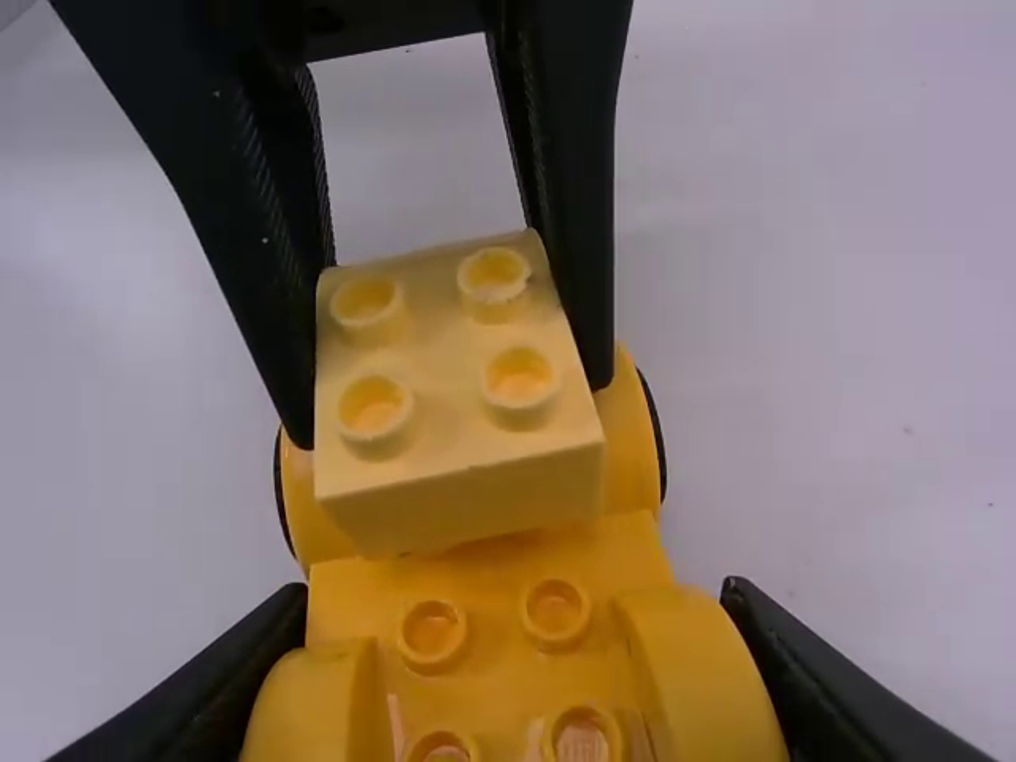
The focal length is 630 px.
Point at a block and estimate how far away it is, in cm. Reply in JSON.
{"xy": [461, 432], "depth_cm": 7.3}
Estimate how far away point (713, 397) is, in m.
0.13
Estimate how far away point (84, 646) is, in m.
0.11
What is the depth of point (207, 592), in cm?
11.3
